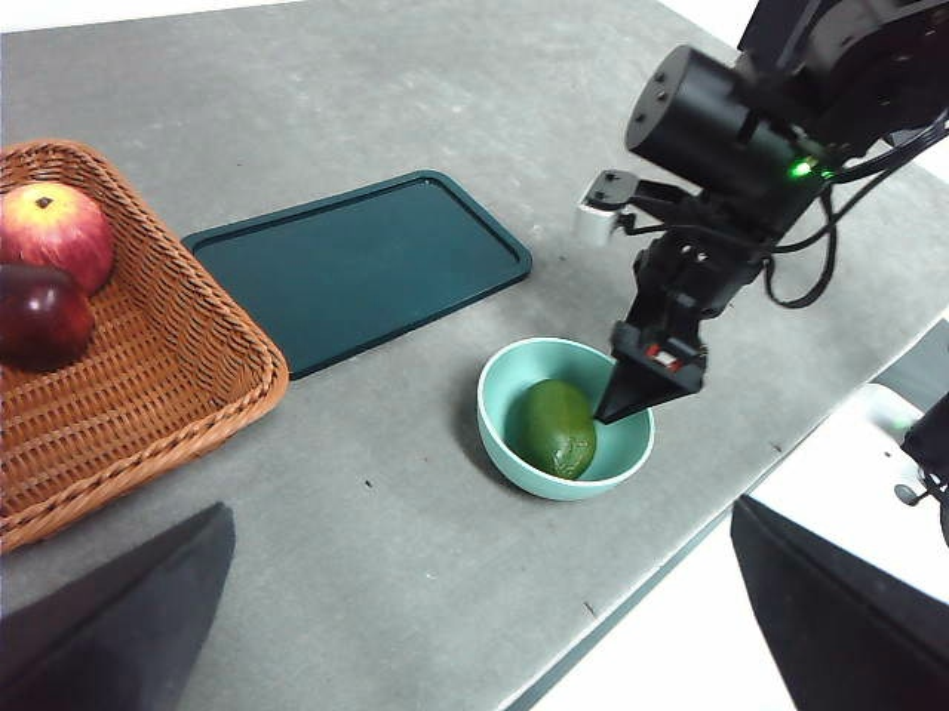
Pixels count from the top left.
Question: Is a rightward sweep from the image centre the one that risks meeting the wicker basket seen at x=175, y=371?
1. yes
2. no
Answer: 2. no

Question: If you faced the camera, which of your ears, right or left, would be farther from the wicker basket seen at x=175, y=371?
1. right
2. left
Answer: 2. left

